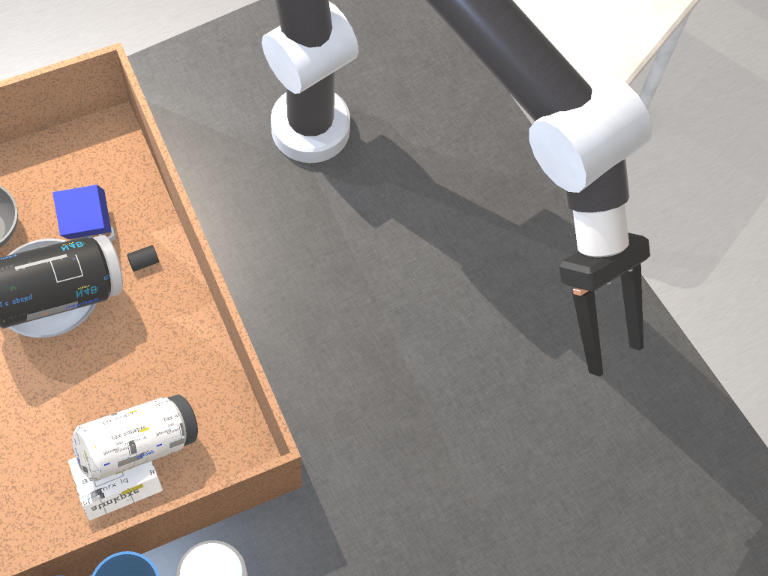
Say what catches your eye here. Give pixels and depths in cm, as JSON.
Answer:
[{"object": "cylinder", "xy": [142, 258], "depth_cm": 154.4}, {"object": "jar", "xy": [58, 279], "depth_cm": 142.5}]

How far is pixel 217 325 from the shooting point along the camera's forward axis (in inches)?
60.44

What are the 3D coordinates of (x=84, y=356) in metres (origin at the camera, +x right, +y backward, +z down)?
(-0.369, -1.508, 0.085)

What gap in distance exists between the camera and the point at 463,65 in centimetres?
172.5

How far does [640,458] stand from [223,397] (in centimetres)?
51.5

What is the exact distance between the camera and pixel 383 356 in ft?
5.025

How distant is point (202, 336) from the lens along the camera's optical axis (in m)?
1.528

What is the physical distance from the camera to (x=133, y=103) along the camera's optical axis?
1.609 metres

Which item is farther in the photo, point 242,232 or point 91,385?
point 242,232

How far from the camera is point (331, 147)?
1622 millimetres

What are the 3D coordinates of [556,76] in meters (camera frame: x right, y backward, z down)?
(0.165, -1.165, -0.201)

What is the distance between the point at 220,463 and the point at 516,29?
2.068 feet

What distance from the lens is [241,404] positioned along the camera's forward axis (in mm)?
1492

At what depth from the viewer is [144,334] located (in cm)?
152.4

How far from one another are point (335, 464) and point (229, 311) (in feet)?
0.744

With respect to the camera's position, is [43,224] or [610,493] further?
[43,224]

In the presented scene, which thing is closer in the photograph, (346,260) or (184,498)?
(184,498)

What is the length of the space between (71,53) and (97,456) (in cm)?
140.1
